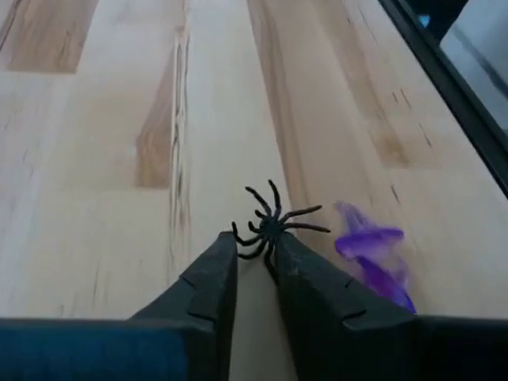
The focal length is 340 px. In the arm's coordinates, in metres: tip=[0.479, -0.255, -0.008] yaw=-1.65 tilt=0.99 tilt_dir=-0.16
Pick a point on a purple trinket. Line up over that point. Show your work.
Purple trinket: at (368, 257)
Where the gripper would land: (258, 254)
Offset right in the picture ≈ 0.037 m
Offset up in the picture ≈ 0.002 m
Picture right, in the arm's axes = (cos(yaw), sin(yaw)) = (cos(-1.65), sin(-1.65)) = (-0.079, -0.997)
Picture up, in the arm's axes = (-sin(yaw), cos(yaw)) = (0.997, -0.079)
Move = offset right × picture right + offset up × picture up = 0.037 × (-0.079, -0.997) + 0.002 × (0.997, -0.079) = (-0.001, -0.037) m
Target = tip + move = (0.479, -0.255) + (-0.001, -0.037) = (0.478, -0.292) m
Length of the move = √((-0.001)² + (-0.037)²) = 0.037 m
Already lined up (within 0.02 m)? 0.037 ≥ 0.02, so no
